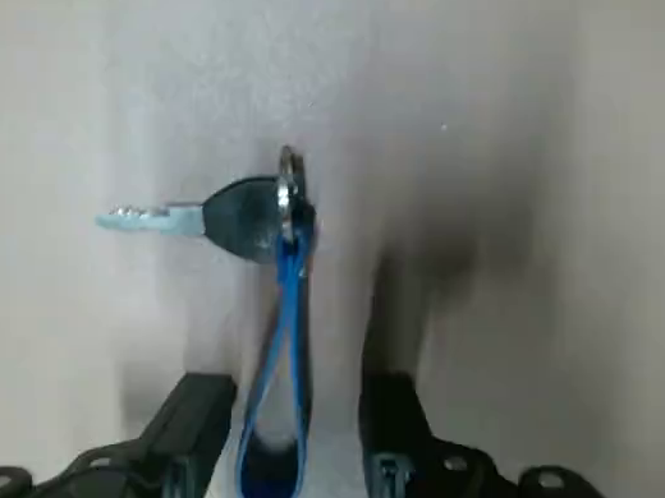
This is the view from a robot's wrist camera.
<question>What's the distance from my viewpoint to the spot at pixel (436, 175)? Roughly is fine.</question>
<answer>About 156 mm</answer>
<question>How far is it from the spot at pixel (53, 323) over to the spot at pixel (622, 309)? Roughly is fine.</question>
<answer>About 189 mm</answer>
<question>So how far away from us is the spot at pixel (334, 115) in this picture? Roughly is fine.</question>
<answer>About 153 mm</answer>
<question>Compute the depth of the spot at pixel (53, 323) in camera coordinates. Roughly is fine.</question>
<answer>About 161 mm</answer>
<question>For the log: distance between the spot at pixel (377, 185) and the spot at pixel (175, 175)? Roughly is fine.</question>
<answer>About 64 mm</answer>
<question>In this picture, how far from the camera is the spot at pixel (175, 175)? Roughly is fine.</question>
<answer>About 154 mm</answer>
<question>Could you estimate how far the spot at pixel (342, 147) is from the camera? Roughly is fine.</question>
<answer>About 154 mm</answer>
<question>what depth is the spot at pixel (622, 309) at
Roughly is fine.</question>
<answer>About 165 mm</answer>
